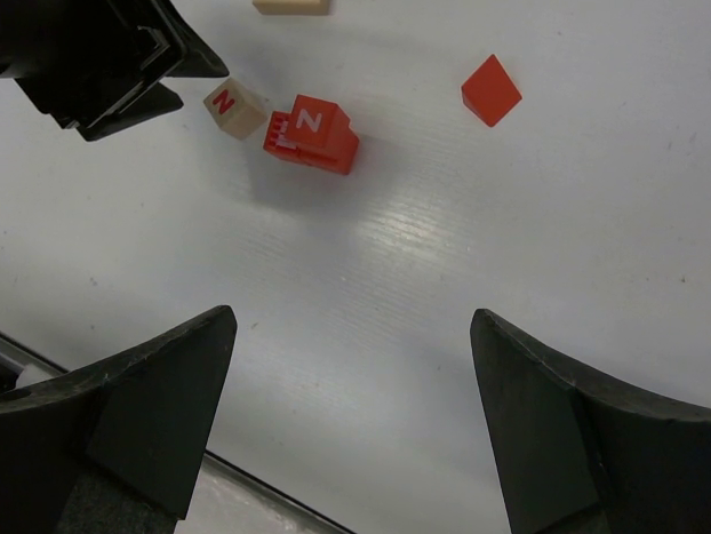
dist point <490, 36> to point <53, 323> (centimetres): 44
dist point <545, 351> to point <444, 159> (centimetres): 24
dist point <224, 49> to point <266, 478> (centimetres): 35
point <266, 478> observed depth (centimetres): 35
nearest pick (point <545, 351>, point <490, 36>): point <545, 351>
